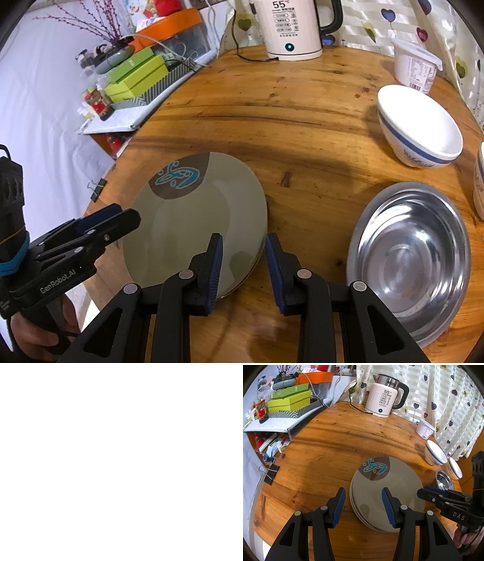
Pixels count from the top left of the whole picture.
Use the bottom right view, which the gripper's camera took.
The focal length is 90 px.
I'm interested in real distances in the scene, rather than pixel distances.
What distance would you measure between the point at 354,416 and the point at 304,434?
224 millimetres

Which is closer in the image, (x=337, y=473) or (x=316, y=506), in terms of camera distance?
(x=316, y=506)

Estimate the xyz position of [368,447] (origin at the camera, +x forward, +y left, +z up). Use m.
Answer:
(0.252, -0.017, 0.052)

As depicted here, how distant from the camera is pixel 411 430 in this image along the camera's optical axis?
45.2 cm

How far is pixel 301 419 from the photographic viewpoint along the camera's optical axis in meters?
0.300

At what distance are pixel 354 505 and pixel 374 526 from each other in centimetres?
4.3

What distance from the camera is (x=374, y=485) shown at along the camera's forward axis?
0.152 m

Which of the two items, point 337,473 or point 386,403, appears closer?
point 337,473

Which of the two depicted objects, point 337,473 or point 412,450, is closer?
point 337,473

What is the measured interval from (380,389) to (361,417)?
17.8 centimetres

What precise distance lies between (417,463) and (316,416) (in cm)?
41.7

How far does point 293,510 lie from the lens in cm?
11.4

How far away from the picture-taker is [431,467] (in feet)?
0.921

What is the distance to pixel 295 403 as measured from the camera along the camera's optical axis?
0.252m

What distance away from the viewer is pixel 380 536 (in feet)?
0.408

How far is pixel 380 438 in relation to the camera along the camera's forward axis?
0.295m

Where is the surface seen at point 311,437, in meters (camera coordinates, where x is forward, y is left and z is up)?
(0.227, 0.147, 0.082)
